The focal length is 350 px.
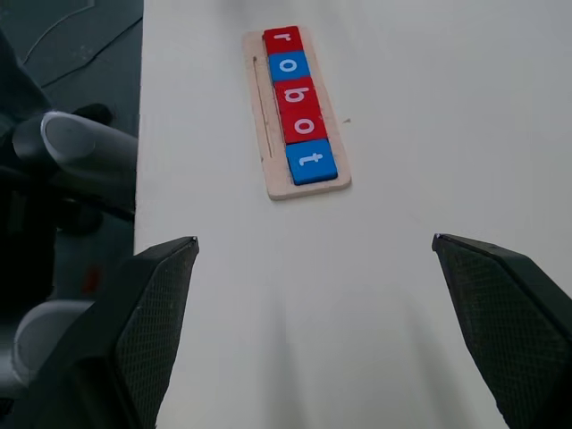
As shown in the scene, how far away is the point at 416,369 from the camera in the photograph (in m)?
0.19

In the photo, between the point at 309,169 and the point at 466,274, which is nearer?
the point at 466,274

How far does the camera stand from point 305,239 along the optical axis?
223mm

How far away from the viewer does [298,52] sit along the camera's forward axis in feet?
0.93

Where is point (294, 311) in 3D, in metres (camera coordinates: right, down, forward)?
(0.008, 0.056, 0.204)

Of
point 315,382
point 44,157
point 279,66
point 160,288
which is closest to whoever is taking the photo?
point 160,288

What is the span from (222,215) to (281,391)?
0.11 meters

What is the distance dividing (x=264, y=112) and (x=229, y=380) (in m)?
0.18

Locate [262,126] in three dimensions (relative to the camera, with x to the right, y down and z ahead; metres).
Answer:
(-0.014, -0.064, 0.258)

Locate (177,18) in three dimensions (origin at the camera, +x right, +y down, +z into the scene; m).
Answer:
(-0.093, -0.175, 0.311)

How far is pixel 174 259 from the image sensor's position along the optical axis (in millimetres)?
83

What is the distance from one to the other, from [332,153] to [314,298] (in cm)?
10.1

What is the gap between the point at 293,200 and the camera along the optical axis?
23.6 centimetres

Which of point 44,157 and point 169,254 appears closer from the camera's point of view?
point 169,254

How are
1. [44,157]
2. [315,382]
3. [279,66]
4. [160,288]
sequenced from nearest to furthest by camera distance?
1. [160,288]
2. [315,382]
3. [279,66]
4. [44,157]

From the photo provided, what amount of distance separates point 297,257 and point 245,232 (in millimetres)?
37

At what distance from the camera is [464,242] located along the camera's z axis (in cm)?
8.8

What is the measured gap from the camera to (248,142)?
0.26 metres

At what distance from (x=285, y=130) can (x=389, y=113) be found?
0.08 metres

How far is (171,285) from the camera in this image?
80mm

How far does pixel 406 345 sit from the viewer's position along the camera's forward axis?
0.630 ft

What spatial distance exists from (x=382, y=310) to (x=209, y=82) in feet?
0.69
